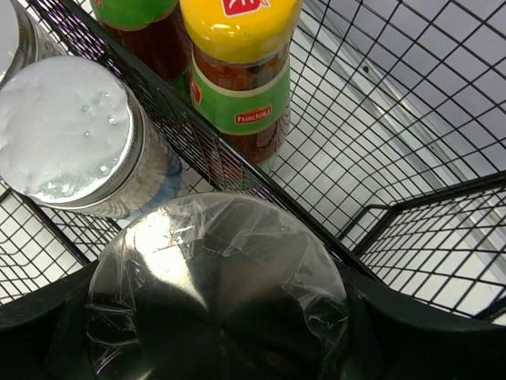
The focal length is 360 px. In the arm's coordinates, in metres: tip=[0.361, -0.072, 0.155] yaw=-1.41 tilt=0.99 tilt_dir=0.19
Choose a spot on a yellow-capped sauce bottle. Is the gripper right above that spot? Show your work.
Yellow-capped sauce bottle: pixel (238, 48)
Where the gripper would land: (216, 251)
Error right in the image ~ 0.009 m
Error up in the image ~ 0.052 m
Image right, in the arm's axes = (cos(yaw), sin(yaw)) = (cos(-1.41), sin(-1.41)) = (0.160, -0.987)
Image up, in the arm's axes = (-sin(yaw), cos(yaw)) = (0.987, 0.160)
Move = error right * image right + error up * image up = 0.009 * (0.160, -0.987) + 0.052 * (0.987, 0.160) = (0.053, -0.001) m
Goal = tip + move = (0.361, -0.072) + (0.053, -0.001) = (0.414, -0.073) m
Length of the move = sqrt(0.053**2 + (-0.001)**2) = 0.053 m
Lined up (within 0.02 m)? 0.053 >= 0.02, so no
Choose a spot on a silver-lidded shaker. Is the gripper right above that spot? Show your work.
Silver-lidded shaker: pixel (215, 303)
Where the gripper would land: (216, 251)
Error right in the image ~ 0.004 m
Error up in the image ~ -0.012 m
Image right, in the arm's axes = (cos(yaw), sin(yaw)) = (cos(-1.41), sin(-1.41)) = (0.160, -0.987)
Image up, in the arm's axes = (-sin(yaw), cos(yaw)) = (0.987, 0.160)
Move = error right * image right + error up * image up = 0.004 * (0.160, -0.987) + (-0.012) * (0.987, 0.160) = (-0.011, -0.006) m
Goal = tip + move = (0.361, -0.072) + (-0.011, -0.006) = (0.350, -0.078) m
Length of the move = sqrt((-0.011)**2 + (-0.006)**2) = 0.013 m
Lined up (within 0.02 m)? 0.013 < 0.02, so yes
